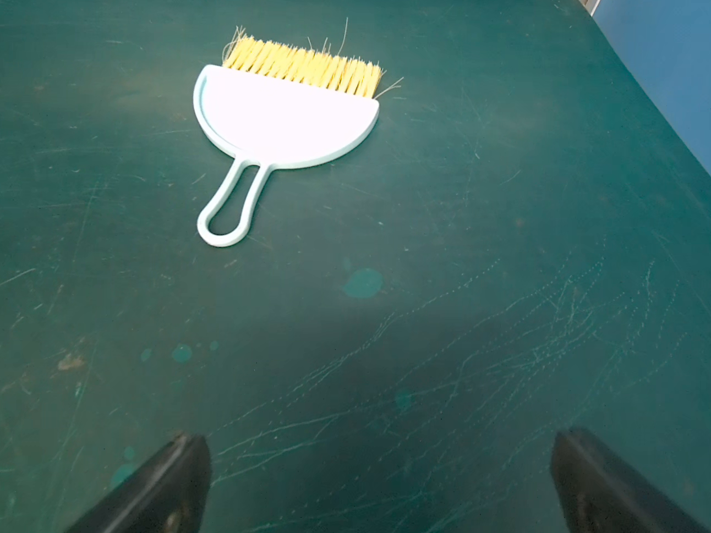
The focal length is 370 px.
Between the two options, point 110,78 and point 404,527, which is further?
point 110,78

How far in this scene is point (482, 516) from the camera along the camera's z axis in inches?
5.73

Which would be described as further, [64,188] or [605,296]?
[64,188]

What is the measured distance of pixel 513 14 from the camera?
0.34 m

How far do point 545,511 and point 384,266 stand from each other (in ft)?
0.39

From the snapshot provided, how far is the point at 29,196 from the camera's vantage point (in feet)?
0.69

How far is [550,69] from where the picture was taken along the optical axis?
295mm

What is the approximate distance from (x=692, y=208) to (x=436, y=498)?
234mm

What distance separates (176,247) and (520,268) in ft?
0.61

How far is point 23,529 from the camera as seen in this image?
0.14 metres

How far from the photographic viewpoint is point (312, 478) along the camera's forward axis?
0.15 meters

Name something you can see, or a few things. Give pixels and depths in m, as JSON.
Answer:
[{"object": "pale blue brush", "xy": [286, 119], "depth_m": 0.243}]

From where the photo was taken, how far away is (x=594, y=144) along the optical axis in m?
0.25

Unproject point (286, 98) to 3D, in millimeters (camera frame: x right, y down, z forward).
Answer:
(-47, -108, 253)

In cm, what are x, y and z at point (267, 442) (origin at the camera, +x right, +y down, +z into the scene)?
(-3.6, 6.6, 15.6)

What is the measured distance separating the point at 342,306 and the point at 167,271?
0.295 ft

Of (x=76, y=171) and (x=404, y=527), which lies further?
(x=76, y=171)

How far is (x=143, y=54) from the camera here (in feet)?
0.92
